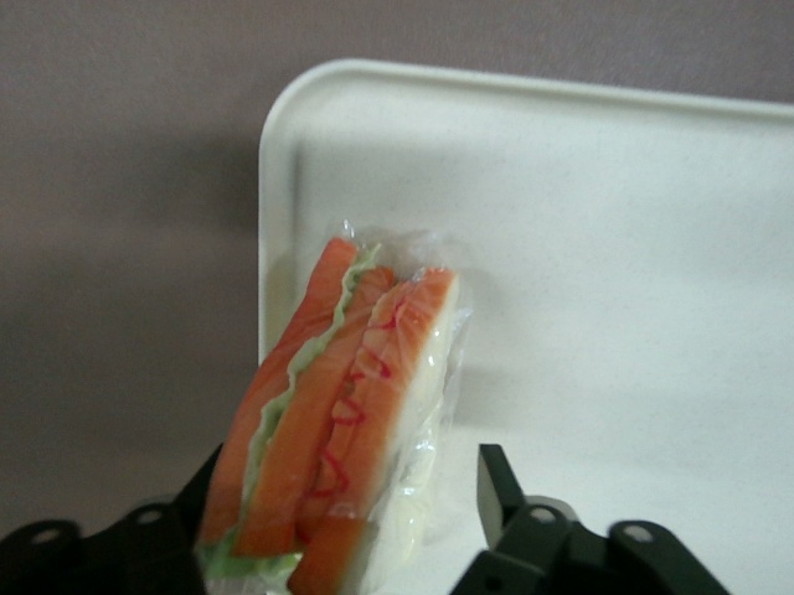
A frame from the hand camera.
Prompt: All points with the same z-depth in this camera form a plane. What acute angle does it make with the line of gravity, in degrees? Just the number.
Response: 70

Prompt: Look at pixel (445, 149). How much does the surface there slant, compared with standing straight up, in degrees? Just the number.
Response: 89

